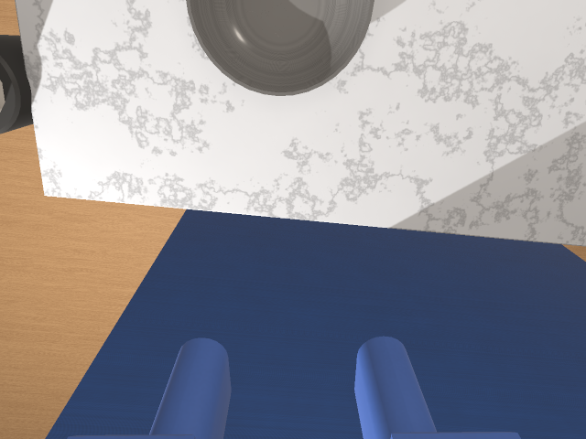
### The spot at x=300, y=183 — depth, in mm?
416mm

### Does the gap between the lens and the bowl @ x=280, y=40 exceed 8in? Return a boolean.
True

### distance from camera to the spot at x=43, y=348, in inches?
65.9in

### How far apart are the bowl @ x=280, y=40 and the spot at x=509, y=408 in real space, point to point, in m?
0.628m

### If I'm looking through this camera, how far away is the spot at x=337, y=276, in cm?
91.6cm

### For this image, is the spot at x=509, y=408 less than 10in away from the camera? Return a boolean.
False

